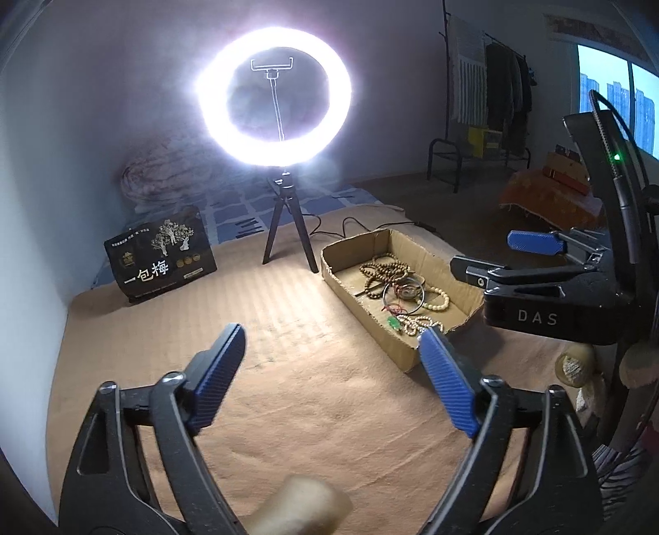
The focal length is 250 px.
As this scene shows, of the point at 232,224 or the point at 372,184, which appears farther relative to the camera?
the point at 372,184

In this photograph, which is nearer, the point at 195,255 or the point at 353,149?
the point at 195,255

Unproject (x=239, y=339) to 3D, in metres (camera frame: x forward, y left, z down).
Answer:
(0.107, 0.042, 0.037)

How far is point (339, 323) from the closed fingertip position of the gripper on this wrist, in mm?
270

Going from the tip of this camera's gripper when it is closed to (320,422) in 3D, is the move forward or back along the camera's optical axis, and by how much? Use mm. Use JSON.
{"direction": "forward", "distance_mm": 130}

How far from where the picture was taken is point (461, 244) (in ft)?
3.85

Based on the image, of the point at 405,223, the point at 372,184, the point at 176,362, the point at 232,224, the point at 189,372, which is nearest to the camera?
the point at 189,372

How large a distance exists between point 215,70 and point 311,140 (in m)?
0.22

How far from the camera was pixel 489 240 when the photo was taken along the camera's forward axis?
118.9 cm

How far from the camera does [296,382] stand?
309 mm

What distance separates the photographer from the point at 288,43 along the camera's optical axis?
30.2 cm

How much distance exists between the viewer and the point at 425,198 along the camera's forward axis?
1655 millimetres

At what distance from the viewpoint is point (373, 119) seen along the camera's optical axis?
5.693 feet

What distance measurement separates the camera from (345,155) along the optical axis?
1.83 m

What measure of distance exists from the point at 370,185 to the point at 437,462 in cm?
190.6

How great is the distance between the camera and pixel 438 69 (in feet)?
5.25

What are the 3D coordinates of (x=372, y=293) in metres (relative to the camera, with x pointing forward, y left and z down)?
(0.441, -0.074, 0.060)

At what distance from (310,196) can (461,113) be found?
1.56 metres

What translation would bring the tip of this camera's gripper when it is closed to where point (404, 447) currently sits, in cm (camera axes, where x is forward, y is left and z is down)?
(9.3, -8.6, 18.1)

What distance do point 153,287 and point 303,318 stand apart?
0.34m

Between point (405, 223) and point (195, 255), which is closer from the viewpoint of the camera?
point (195, 255)

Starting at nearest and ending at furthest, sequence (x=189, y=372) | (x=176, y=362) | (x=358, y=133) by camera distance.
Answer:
(x=189, y=372) → (x=176, y=362) → (x=358, y=133)

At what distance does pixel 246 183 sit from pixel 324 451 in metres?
1.11

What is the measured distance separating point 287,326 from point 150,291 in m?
0.33

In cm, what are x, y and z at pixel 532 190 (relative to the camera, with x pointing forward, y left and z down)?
(119.6, -129.1, -44.4)

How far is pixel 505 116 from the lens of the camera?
5.135 feet

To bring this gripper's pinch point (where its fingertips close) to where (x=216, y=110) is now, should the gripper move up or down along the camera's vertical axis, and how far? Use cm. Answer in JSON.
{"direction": "up", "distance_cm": 28.4}
